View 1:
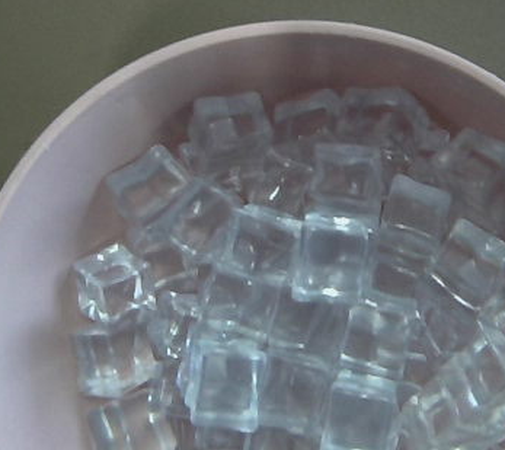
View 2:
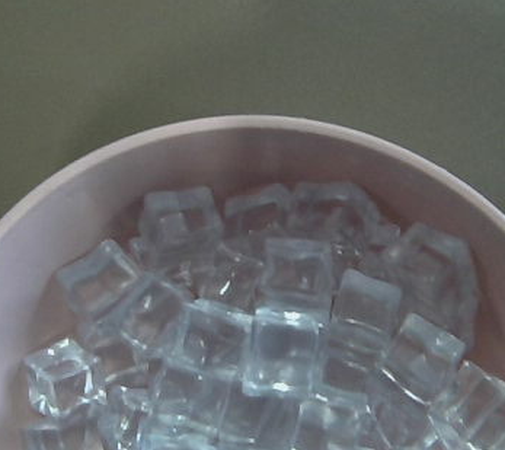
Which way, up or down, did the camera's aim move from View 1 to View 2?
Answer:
up
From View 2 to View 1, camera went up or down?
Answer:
down
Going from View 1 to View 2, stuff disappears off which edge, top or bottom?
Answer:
bottom
